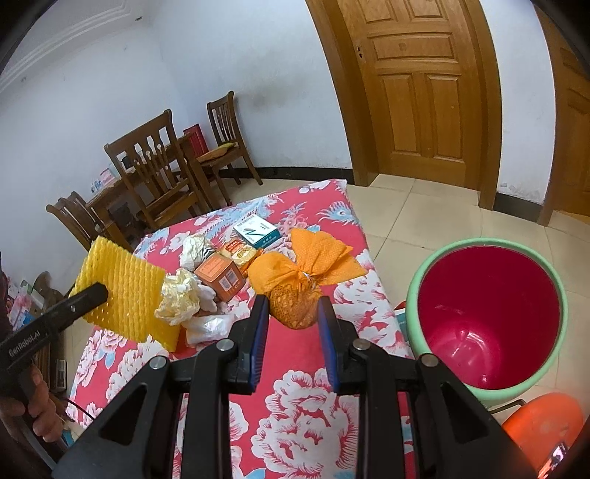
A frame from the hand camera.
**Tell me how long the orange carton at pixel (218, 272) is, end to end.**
It comes to about 0.065m.

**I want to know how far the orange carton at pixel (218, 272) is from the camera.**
The orange carton at pixel (218, 272) sits about 0.283m away.

